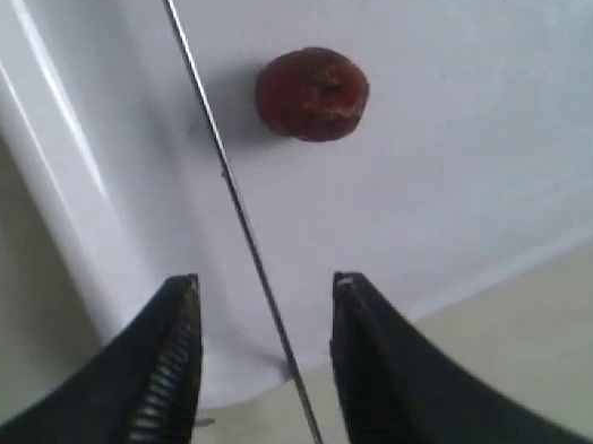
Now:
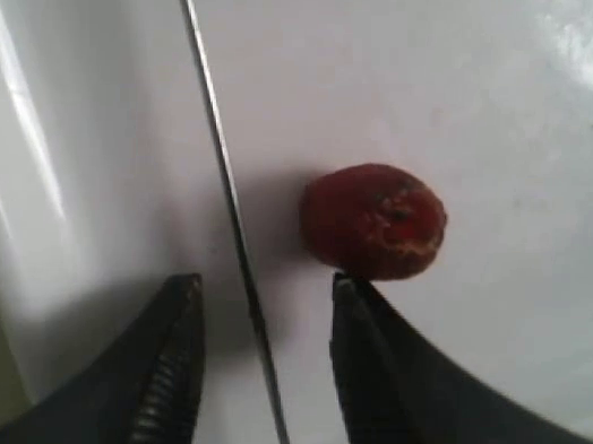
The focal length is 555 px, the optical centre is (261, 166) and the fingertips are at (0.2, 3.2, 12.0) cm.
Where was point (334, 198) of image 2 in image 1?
[279, 78]
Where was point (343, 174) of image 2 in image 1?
[285, 58]
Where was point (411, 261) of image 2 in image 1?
[339, 123]
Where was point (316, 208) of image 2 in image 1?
[266, 89]
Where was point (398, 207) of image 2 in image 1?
[328, 79]
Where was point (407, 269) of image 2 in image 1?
[337, 130]
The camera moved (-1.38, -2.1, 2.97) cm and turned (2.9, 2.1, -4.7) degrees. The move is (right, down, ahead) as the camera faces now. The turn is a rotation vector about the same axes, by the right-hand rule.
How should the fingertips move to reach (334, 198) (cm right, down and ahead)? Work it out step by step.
In image 1: (279, 78)
Lens distortion: small
Corrected for the turn = (279, 78) rotated by (-2.9, -2.1, 4.7) degrees = (265, 108)
Parallax in y = 108 - 198 = -90 px
Pixels from centre = 108 - 166 = -58 px
Depth = (focal length * move down - pixels from centre * move ahead) / parallax = (555 * (-2.1) - (-58) * 2.97) / (-90) = (-1165.5 - (-172.26)) / (-90) = -993.24 / (-90) = 11.0 cm
Right of the camera = (x - centre x) * depth / focal length = (334 - 261) * 11.0 / 555 = 1.4 cm
Down from the camera = (y - centre y) * depth / focal length = (198 - 166) * 11.0 / 555 = 0.6 cm
From the fingertips = (right, down, depth) - fingertips = (1.4, 0.6, 11.0) - (0.2, 3.2, 12.0) = (1.2, -2.6, -1.0) cm
Between the fingers? no
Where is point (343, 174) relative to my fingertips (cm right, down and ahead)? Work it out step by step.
In image 1: (285, 58)
Lens distortion: small
Corrected for the turn = (285, 58) rotated by (-2.9, -2.1, 4.7) degrees = (272, 88)
Parallax in y = 88 - 174 = -86 px
Pixels from centre = 88 - 166 = -78 px
Depth = (focal length * move down - pixels from centre * move ahead) / parallax = (555 * (-2.1) - (-78) * 2.97) / (-86) = (-1165.5 - (-231.66)) / (-86) = -933.84 / (-86) = 10.9 cm
Right of the camera = (x - centre x) * depth / focal length = (343 - 261) * 10.9 / 555 = 1.6 cm
Down from the camera = (y - centre y) * depth / focal length = (174 - 166) * 10.9 / 555 = 0.2 cm
From the fingertips = (right, down, depth) - fingertips = (1.6, 0.2, 10.9) - (0.2, 3.2, 12.0) = (1.4, -3.0, -1.1) cm
Between the fingers? no
